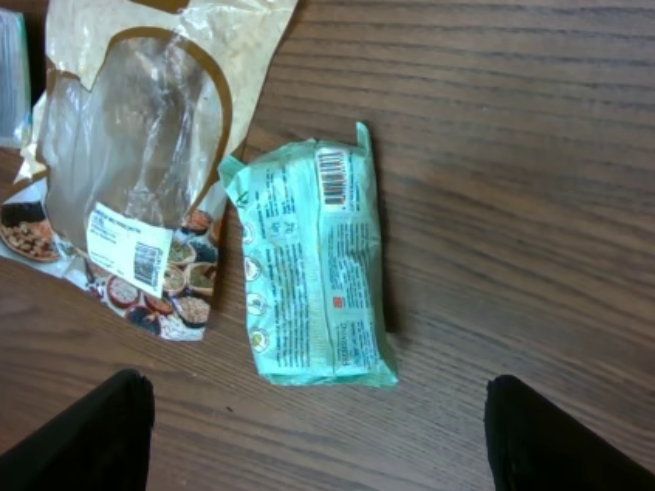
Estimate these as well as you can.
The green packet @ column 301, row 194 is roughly 65 millimetres across.
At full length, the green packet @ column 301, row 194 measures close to 117 millimetres.
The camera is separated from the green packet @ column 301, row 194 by 238 millimetres.
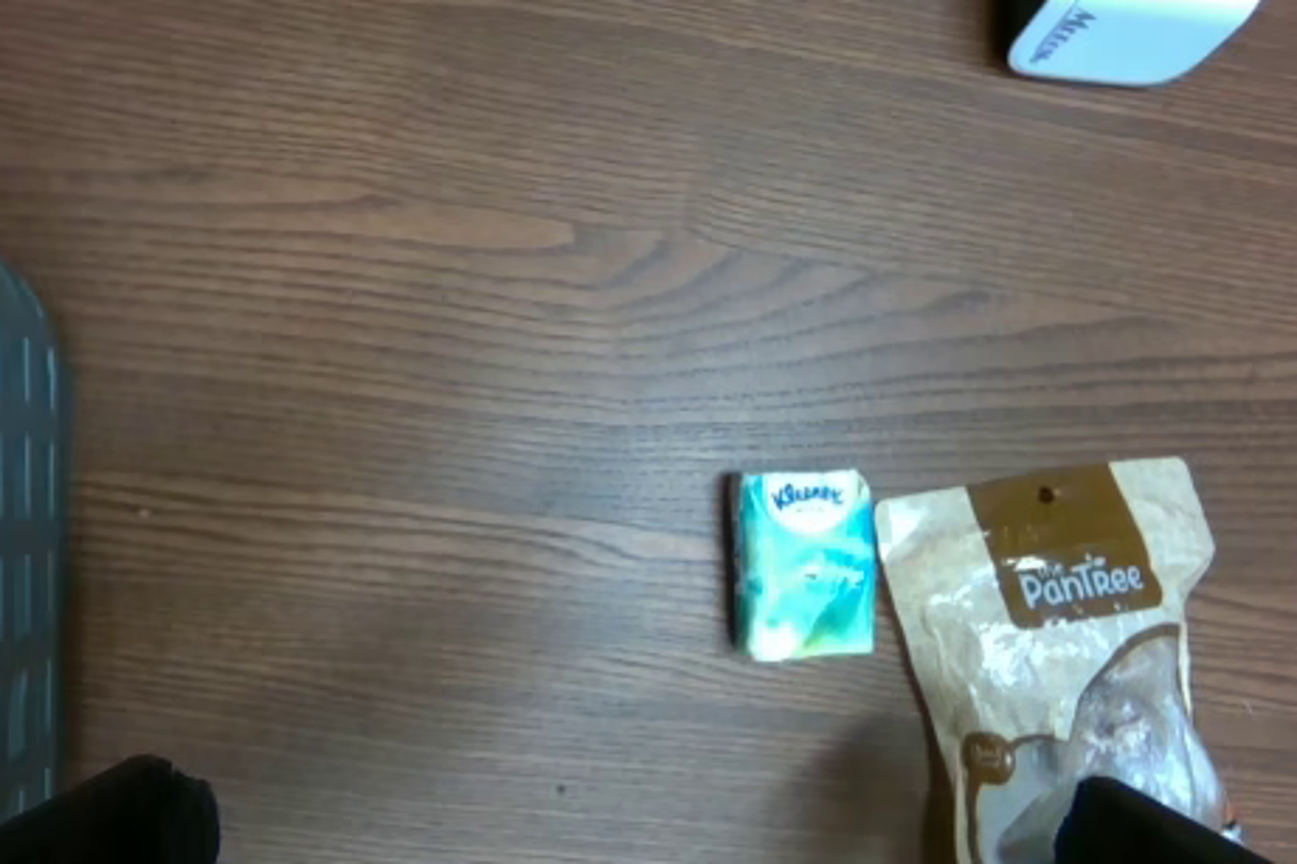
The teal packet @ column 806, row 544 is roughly 55 millimetres across.
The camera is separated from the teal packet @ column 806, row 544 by 356 millimetres.
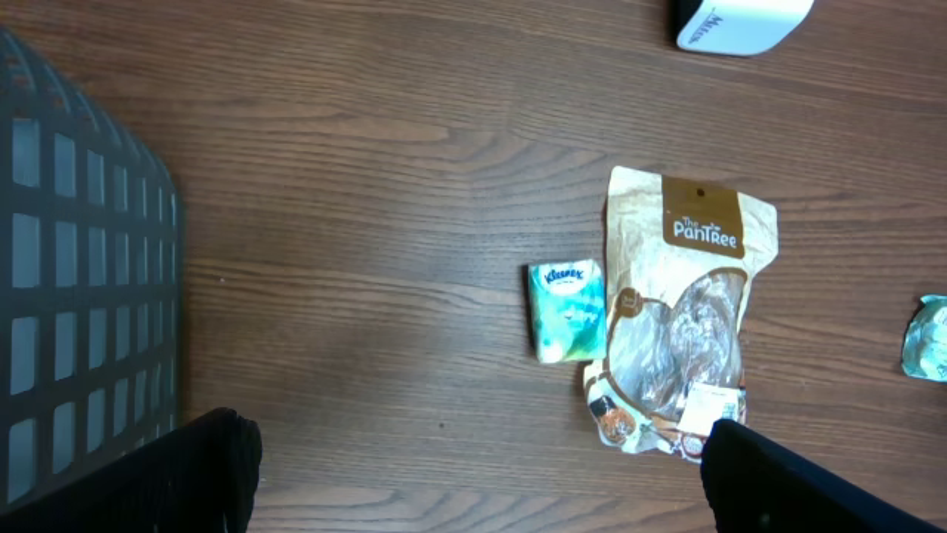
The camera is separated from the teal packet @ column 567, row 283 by 360 millimetres.
